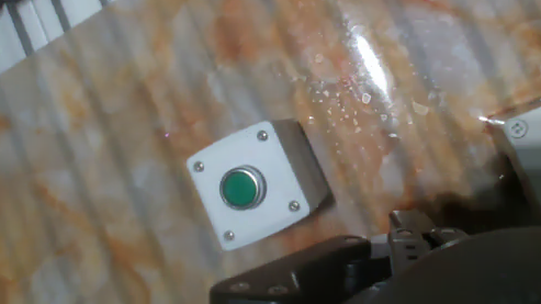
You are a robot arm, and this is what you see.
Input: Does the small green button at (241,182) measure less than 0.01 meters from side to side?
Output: No
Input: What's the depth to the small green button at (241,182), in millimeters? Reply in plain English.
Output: The small green button at (241,182) lies at roughly 333 millimeters from the camera.
